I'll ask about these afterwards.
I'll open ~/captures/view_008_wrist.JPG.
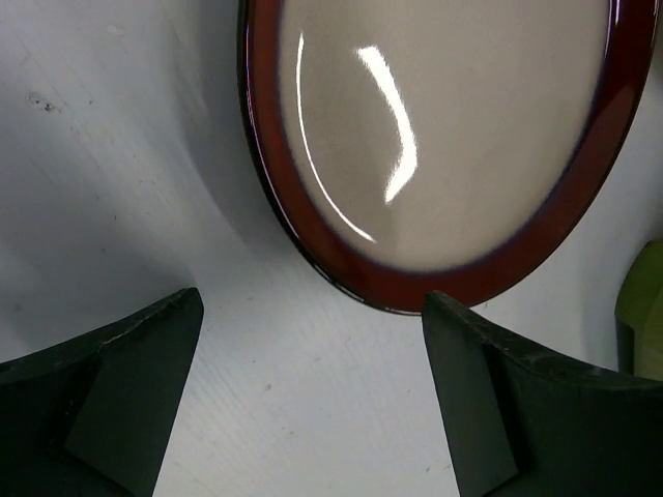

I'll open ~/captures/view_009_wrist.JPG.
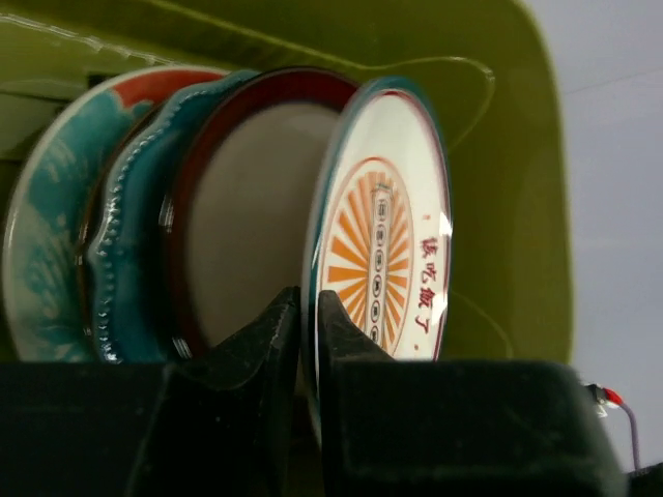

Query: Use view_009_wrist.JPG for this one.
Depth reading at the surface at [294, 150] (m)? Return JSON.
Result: {"estimate_m": 0.193}
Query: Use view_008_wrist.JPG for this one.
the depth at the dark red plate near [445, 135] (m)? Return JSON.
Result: {"estimate_m": 0.173}
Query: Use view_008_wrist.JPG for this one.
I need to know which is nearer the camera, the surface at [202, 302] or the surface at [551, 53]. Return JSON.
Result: {"estimate": "surface at [202, 302]"}
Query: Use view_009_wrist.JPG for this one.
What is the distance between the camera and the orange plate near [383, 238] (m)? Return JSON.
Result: {"estimate_m": 0.206}
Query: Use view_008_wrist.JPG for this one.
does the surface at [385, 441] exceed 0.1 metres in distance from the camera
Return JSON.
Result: {"estimate": true}
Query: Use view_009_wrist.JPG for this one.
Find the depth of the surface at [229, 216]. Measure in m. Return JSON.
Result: {"estimate_m": 0.176}
